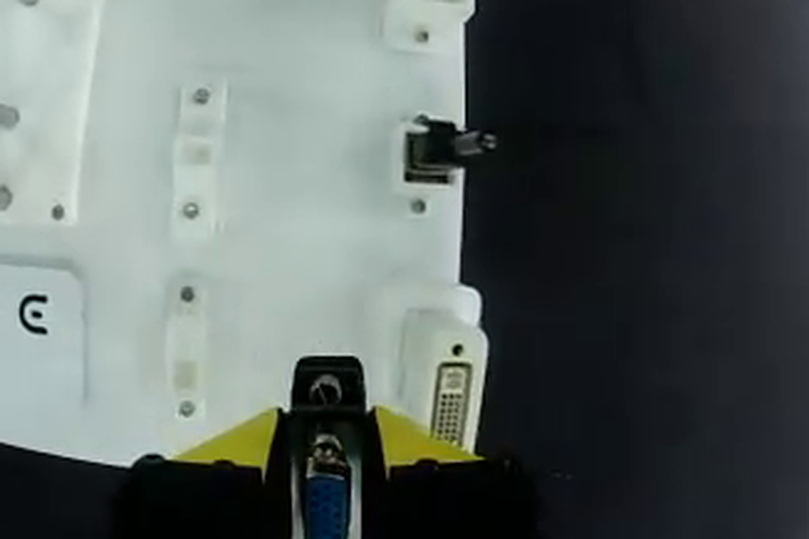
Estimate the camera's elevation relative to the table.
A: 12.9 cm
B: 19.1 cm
B

